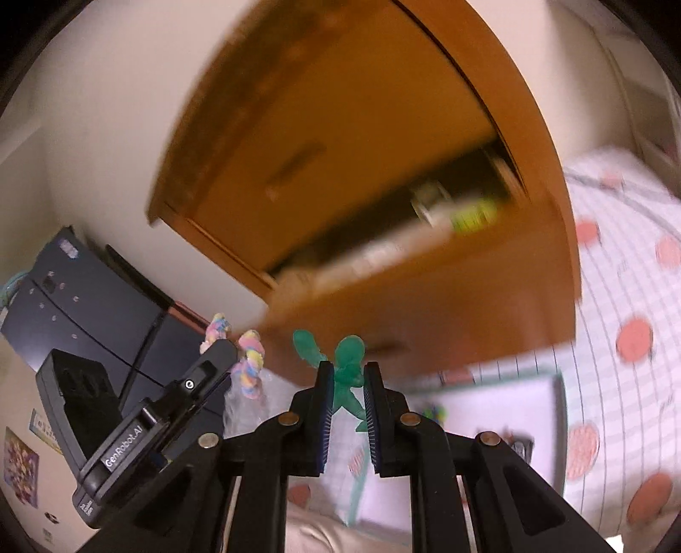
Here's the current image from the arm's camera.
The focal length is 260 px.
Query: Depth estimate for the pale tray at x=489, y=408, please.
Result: 30.1 cm
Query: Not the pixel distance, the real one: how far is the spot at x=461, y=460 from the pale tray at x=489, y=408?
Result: 30.9 cm
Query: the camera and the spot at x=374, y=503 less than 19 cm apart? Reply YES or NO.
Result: NO
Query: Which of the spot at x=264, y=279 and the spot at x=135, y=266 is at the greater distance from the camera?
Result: the spot at x=135, y=266
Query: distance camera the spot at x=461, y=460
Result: 6.1 cm
